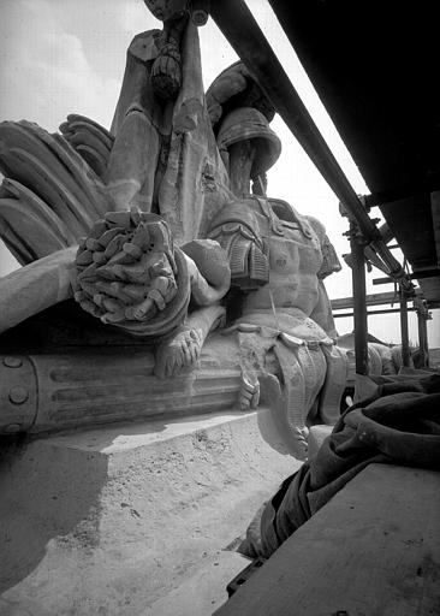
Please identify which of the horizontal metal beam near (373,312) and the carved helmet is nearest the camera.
the carved helmet
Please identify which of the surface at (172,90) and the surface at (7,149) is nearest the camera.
the surface at (7,149)
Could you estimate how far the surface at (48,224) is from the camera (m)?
1.39 m
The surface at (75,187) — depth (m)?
1.44 m
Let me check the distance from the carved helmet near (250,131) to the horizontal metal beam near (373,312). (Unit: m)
1.52 m
